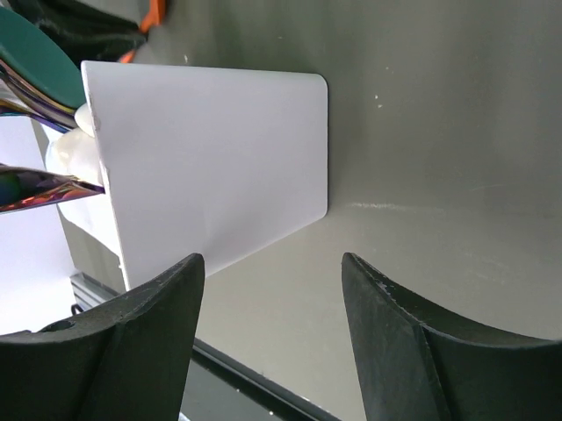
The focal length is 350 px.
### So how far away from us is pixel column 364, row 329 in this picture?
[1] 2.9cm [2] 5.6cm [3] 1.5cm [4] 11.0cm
4

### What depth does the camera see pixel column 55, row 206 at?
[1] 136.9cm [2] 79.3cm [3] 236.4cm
2

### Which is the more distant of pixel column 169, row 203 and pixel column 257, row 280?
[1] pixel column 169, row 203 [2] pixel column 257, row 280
2

